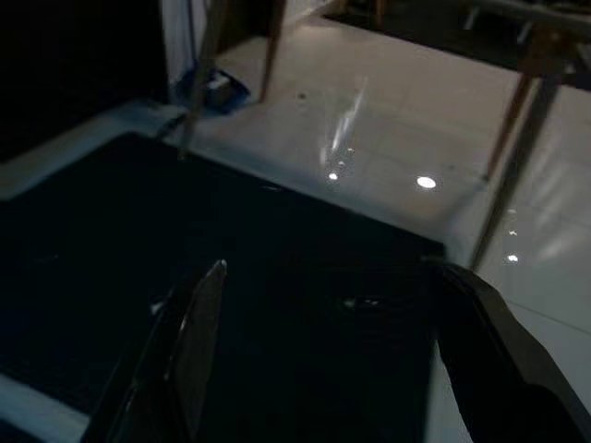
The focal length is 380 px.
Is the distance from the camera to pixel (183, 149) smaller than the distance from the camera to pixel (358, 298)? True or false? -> False
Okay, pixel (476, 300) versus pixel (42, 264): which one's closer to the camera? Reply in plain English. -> Comparing pixel (476, 300) and pixel (42, 264), the smaller distance from the camera belongs to pixel (476, 300).
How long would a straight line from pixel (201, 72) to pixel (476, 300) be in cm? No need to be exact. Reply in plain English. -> The actual distance between pixel (201, 72) and pixel (476, 300) is close to 120 centimetres.
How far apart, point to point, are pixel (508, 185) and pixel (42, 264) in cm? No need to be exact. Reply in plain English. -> A string stretched from pixel (508, 185) to pixel (42, 264) would measure 117 centimetres.
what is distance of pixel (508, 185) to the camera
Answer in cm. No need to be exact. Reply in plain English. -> As far as I can tell, pixel (508, 185) is 91 centimetres from the camera.
